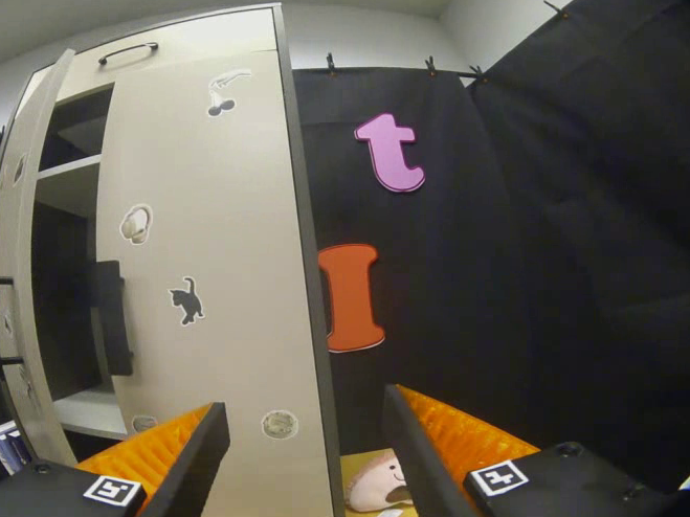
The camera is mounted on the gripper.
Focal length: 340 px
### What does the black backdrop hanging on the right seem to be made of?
Fabric

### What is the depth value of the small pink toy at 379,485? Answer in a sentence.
The distance between the lens and the small pink toy at 379,485 is 60.7 cm.

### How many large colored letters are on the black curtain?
Two letters

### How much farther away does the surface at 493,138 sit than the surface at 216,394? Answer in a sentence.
The depth of the surface at 493,138 exceeds that of the surface at 216,394 by 65.6 cm.

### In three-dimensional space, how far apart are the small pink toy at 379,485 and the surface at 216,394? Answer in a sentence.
The small pink toy at 379,485 and the surface at 216,394 are 54.7 cm apart.

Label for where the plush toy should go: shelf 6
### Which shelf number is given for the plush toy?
The plush toy should go on shelf 6.

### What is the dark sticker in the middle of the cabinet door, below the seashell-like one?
It is a sticker of a black cat with its tail raised.

